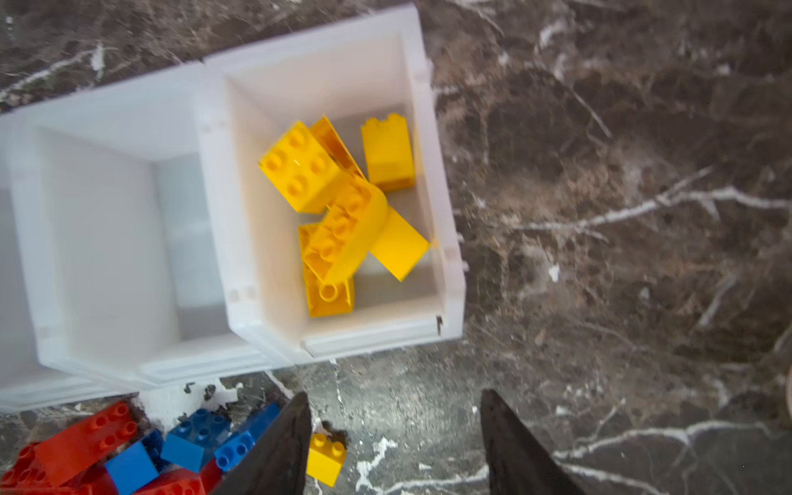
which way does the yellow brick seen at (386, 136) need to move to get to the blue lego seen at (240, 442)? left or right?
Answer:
Left.
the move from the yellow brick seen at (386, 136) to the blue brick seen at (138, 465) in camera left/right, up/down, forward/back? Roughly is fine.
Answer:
205 millimetres to the left, 238 millimetres down, 38 millimetres forward.
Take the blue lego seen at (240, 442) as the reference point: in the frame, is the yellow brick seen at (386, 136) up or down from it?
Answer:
Up.
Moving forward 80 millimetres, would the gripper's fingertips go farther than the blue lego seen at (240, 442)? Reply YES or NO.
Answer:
YES.
